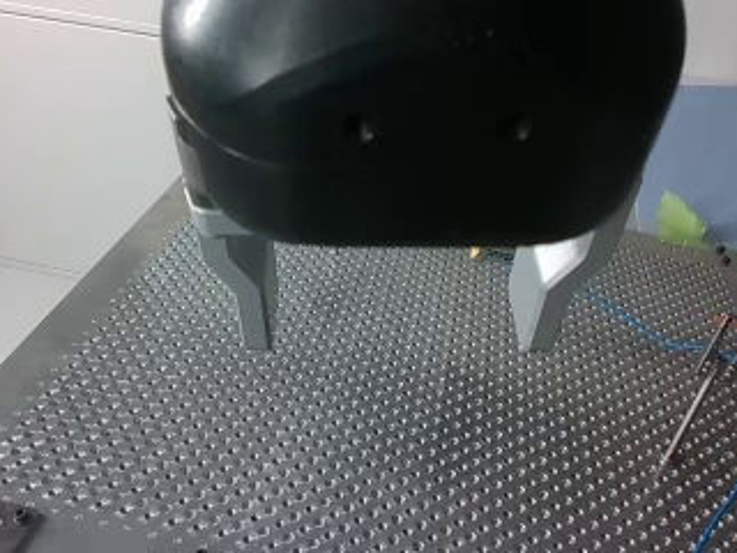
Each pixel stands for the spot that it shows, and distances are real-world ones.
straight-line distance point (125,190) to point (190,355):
1.16 meters
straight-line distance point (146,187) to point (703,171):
1.23 meters
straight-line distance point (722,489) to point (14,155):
1.71 meters
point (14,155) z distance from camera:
1.75 meters
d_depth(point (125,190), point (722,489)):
1.10 meters
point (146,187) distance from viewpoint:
1.72 meters
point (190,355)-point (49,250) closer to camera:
Point (190,355)
